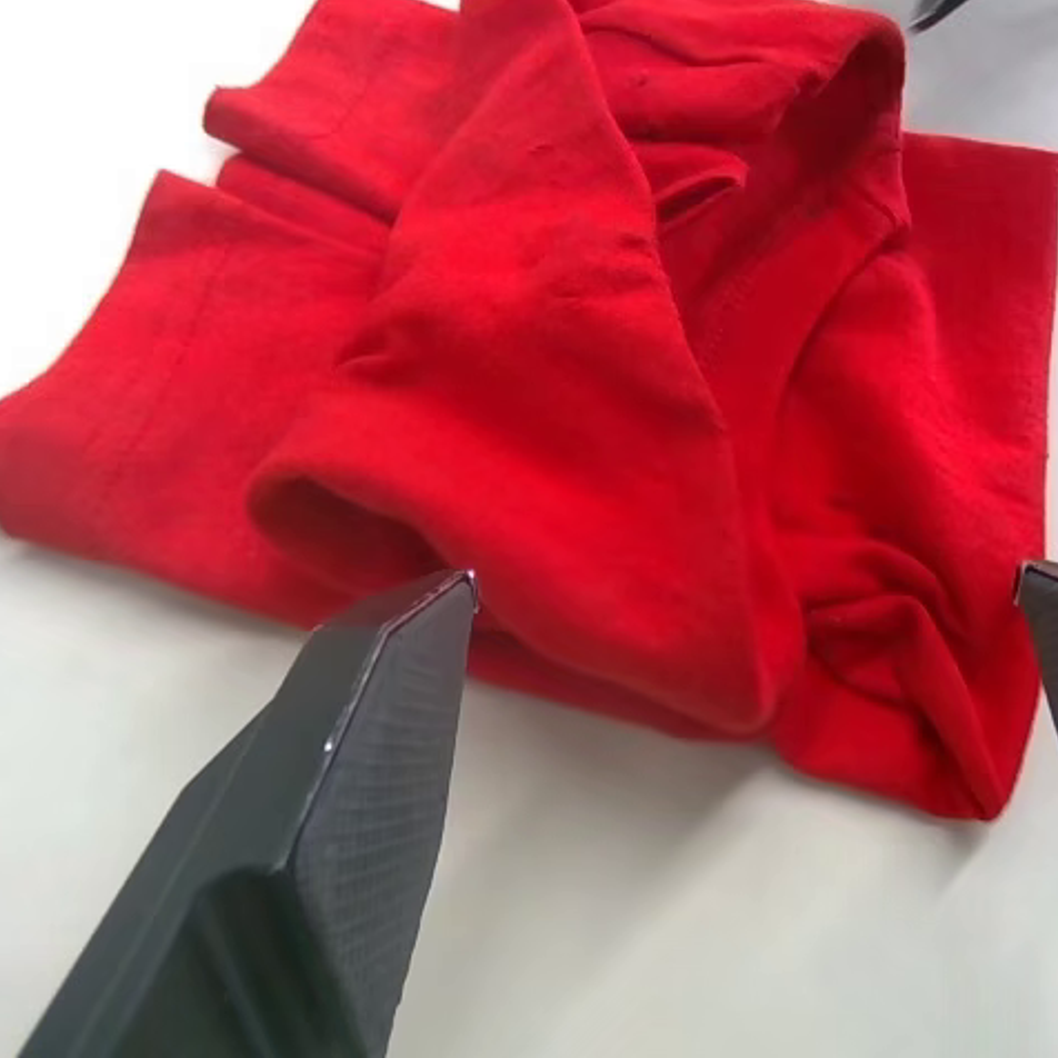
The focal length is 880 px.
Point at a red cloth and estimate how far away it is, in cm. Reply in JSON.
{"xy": [559, 296], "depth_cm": 13.2}
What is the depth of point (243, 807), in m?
0.060
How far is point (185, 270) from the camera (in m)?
0.181
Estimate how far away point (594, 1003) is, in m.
0.131
